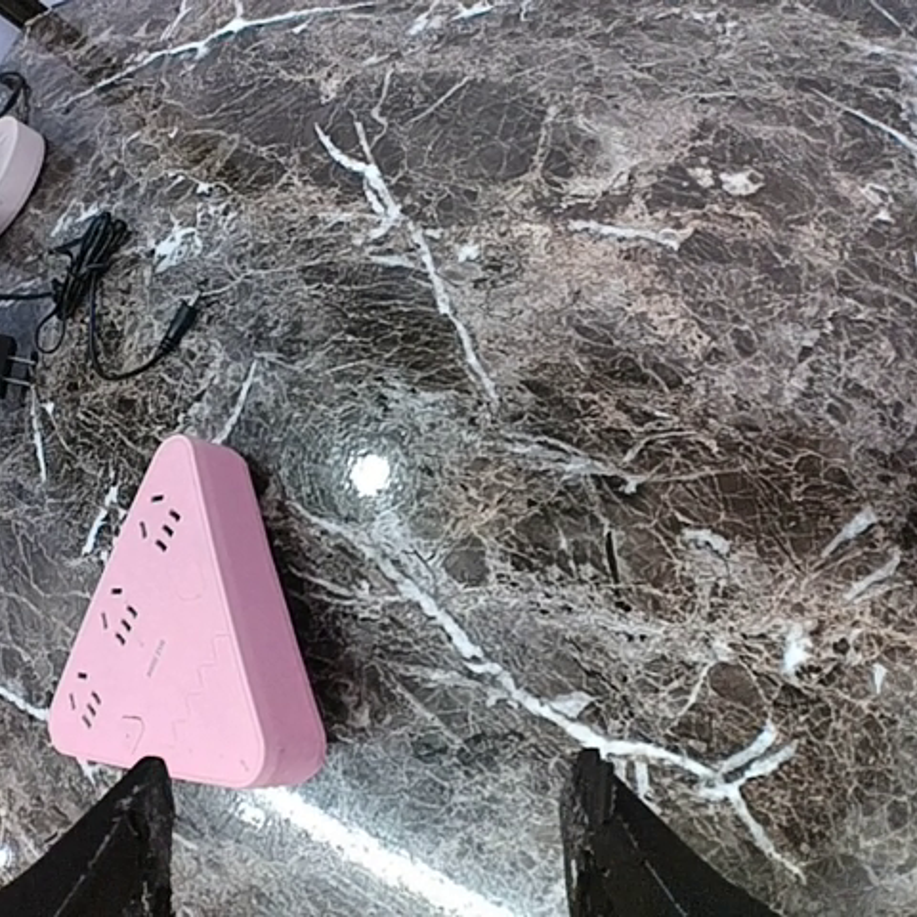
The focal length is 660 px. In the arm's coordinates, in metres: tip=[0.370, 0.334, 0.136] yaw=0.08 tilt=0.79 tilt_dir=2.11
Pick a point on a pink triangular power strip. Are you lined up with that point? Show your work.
Pink triangular power strip: pixel (182, 612)
Going straight down, the gripper lands at: (520, 698)
Gap right in the image: about -0.108 m
Gap up in the image: about 0.030 m
Image right, in the arm's axes = (cos(yaw), sin(yaw)) = (cos(0.08), sin(0.08)) = (0.997, 0.080)
Image up, in the arm's axes = (-sin(yaw), cos(yaw)) = (-0.080, 0.997)
Move = gap right * image right + gap up * image up = -0.108 * (0.997, 0.080) + 0.030 * (-0.080, 0.997) = (-0.110, 0.021) m
Target = tip + move = (0.370, 0.334) + (-0.110, 0.021) = (0.260, 0.355) m
Distance to move = sqrt((-0.110)^2 + 0.021^2) = 0.112 m
Lined up (within 0.02 m)? 0.112 >= 0.02, so no
